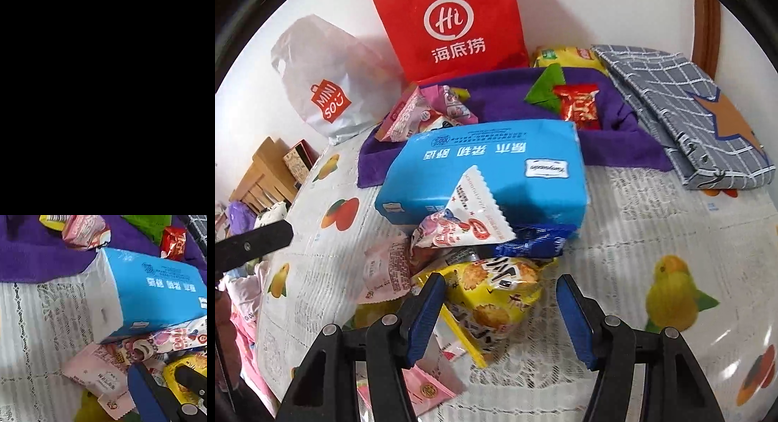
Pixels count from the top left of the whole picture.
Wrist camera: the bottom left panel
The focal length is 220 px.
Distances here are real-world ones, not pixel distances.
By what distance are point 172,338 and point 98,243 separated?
129 millimetres

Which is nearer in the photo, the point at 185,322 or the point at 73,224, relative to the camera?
the point at 73,224

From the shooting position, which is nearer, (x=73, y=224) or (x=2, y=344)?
(x=2, y=344)

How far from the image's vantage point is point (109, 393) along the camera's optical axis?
0.187 meters

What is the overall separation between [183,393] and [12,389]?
0.165 metres

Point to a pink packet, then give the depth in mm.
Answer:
[98, 374], 195 mm

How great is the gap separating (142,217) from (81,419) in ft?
1.031

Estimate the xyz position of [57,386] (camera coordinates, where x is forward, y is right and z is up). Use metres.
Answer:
(0.192, -0.040, -0.061)

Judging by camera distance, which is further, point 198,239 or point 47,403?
point 198,239

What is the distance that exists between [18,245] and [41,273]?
38 mm

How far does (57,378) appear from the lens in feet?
0.640

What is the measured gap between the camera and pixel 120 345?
0.230 meters

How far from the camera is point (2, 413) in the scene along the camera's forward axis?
158 mm

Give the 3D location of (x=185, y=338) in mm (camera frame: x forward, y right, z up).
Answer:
(215, 84, -20)

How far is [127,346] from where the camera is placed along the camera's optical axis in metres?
0.224

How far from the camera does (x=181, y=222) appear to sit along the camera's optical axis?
40.2 centimetres

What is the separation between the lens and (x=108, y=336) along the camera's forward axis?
212 millimetres

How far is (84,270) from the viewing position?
256 millimetres

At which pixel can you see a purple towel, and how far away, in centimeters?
[21, 247], 19.7 centimeters
